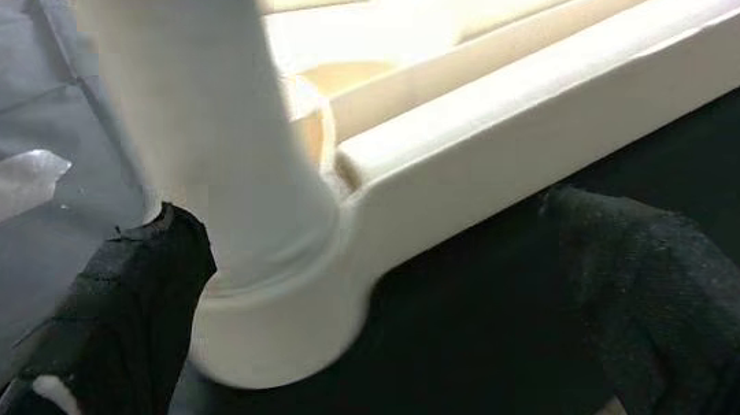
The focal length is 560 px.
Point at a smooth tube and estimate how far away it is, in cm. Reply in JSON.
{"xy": [165, 4], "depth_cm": 10.2}
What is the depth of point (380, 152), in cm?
15.5
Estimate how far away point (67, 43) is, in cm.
41.7
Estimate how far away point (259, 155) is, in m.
0.131
